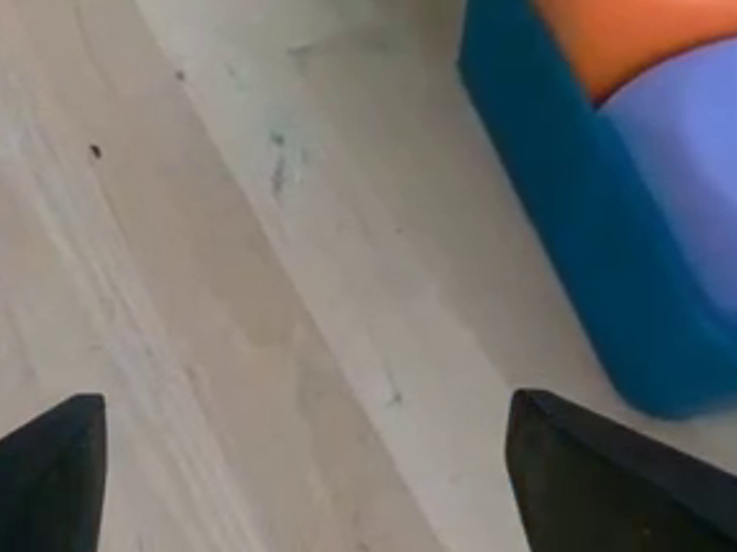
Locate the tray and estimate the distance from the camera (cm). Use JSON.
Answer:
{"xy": [607, 329], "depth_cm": 28.4}

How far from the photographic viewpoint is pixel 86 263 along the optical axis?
281 millimetres

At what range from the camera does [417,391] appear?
27.9 cm

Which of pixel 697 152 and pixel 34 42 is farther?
pixel 34 42

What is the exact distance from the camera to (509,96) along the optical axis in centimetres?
30.7

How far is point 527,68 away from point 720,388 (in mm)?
117

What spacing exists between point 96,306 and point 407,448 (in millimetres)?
114

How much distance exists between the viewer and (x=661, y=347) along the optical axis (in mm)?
257

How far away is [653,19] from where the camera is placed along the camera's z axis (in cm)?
26.1

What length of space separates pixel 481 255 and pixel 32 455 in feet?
0.796

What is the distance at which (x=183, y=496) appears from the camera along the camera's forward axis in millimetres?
249

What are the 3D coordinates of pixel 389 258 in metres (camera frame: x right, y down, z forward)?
(0.006, -0.006, 0.302)

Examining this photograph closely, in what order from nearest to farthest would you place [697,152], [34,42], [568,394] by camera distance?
[697,152]
[568,394]
[34,42]

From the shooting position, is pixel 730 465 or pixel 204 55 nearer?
pixel 730 465

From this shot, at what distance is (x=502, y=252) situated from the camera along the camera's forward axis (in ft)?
1.020

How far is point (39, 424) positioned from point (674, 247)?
0.639 feet

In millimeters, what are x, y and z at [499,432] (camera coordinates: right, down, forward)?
(40, 50, 277)

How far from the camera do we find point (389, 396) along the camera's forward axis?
27.6 centimetres
